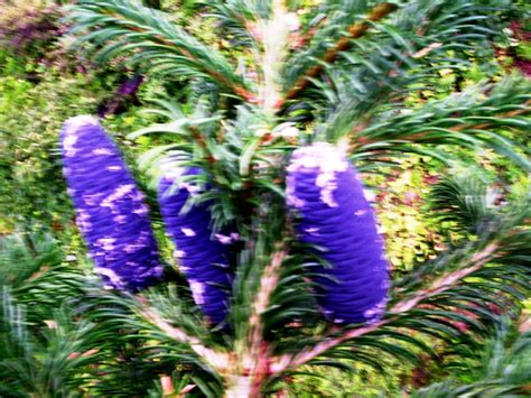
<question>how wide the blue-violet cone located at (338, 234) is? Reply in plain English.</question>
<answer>Side to side, the width of the blue-violet cone located at (338, 234) is about 2.4 centimeters.</answer>
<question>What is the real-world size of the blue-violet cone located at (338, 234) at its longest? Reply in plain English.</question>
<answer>At its longest, the blue-violet cone located at (338, 234) measures roughly 5.9 centimeters.</answer>
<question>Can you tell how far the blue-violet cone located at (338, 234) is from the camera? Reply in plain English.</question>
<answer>The distance from the camera to the blue-violet cone located at (338, 234) comes out to 26.7 centimeters.</answer>
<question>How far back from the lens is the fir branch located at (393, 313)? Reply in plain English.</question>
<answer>From where the picture was taken, the fir branch located at (393, 313) is about 30.6 centimeters away.</answer>
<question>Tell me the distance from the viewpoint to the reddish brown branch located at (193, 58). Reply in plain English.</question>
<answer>The estimated depth of the reddish brown branch located at (193, 58) from the camera is 31.4 centimeters.</answer>
